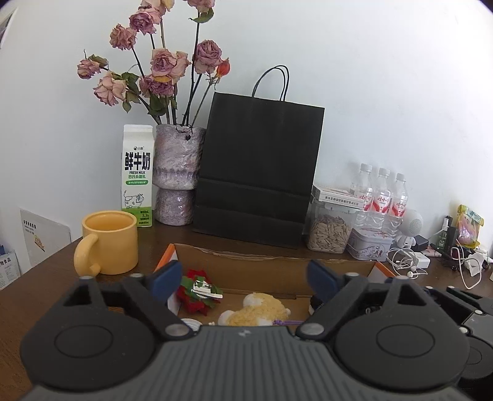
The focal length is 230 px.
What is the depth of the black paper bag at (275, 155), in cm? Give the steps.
Real size ~ 24.9 cm
Edges: (204, 143), (315, 162)
Apparent size = sqrt((315 - 204)**2 + (162 - 143)**2) = 113 px
Depth = focal length * real size / apparent size = 230 * 24.9 / 113 = 50.7 cm
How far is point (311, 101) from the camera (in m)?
0.550
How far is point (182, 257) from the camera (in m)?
0.306
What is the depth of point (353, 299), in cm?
7.4
